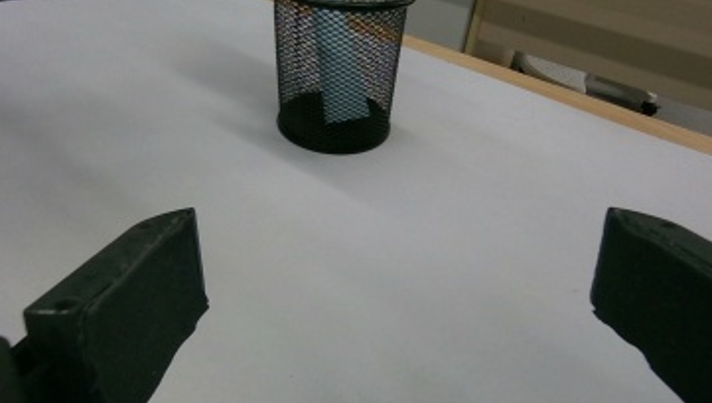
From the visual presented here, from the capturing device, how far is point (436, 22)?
1470mm

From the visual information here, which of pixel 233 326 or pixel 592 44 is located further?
pixel 592 44

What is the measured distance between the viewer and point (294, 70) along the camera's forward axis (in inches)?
10.32

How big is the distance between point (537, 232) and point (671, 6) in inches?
48.60

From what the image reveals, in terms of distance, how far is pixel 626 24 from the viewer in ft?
3.88

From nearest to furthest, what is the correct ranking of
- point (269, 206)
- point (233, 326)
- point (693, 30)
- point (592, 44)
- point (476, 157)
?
point (233, 326) → point (269, 206) → point (476, 157) → point (693, 30) → point (592, 44)

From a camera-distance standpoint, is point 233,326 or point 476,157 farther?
point 476,157

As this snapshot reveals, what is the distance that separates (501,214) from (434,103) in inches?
5.58

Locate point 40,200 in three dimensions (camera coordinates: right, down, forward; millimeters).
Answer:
(-168, -1, 228)

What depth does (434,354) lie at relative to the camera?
180 mm

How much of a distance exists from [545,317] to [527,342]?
1.9 centimetres

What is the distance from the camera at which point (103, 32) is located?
41.3 centimetres

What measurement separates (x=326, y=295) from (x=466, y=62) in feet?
1.26

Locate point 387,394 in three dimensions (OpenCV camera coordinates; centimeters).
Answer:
(1.2, 7.4, 16.5)

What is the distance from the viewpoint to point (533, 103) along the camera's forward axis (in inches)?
15.03

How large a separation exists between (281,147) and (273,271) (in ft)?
0.36

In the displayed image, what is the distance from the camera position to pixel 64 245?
20.6cm

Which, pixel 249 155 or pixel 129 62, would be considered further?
pixel 129 62

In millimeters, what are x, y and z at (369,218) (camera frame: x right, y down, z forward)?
(8, 9, 243)

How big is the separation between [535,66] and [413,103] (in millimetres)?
1727

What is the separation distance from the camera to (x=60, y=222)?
218 millimetres

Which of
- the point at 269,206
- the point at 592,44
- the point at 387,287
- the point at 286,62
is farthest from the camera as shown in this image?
the point at 592,44

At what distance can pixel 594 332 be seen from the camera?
0.644 ft
